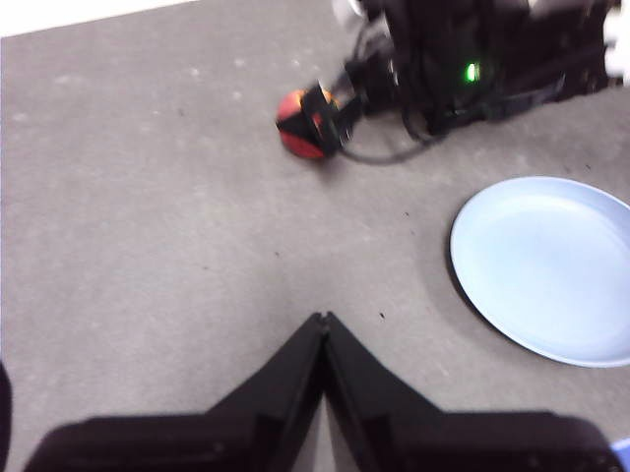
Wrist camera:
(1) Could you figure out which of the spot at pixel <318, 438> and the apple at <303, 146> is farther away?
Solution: the apple at <303, 146>
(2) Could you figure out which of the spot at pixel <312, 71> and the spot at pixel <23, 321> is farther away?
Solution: the spot at pixel <312, 71>
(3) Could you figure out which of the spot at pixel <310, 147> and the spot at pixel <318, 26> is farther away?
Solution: the spot at pixel <318, 26>
